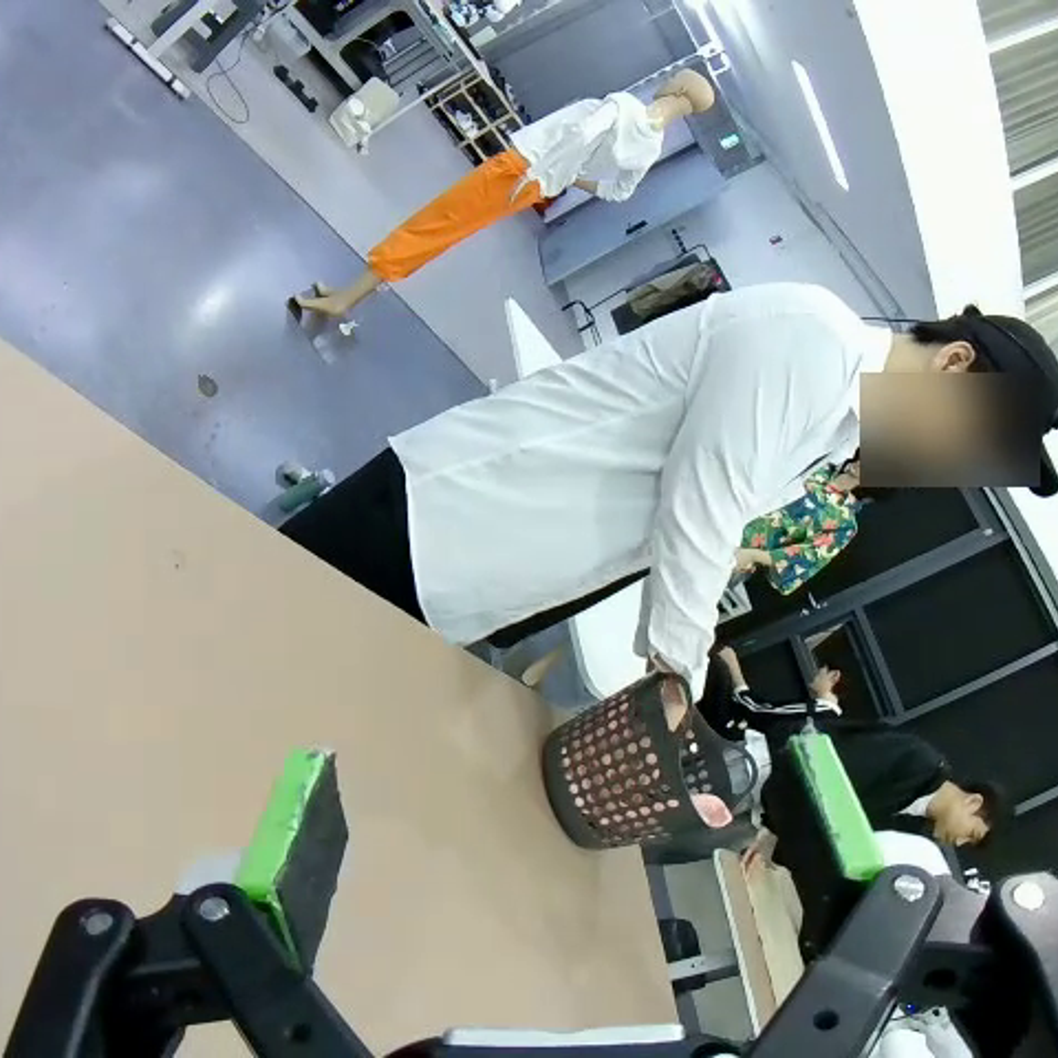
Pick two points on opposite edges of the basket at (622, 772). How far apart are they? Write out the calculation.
Actual span: about 21.1 cm
Edges: (606, 699), (679, 834)
Apparent span = sqrt((679 - 606)^2 + (834 - 699)^2) = 153 px
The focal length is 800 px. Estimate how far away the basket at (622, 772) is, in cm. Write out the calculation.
Distance from the camera = focal length * actual span / apparent span = 800 * 21.1 / 153 = 110.3 cm
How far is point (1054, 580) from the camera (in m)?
3.669
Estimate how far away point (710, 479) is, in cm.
92.1
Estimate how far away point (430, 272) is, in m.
4.243
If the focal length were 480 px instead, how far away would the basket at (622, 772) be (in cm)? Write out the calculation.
Distance from the camera = focal length * actual span / apparent span = 480 * 21.1 / 153 = 66.2 cm
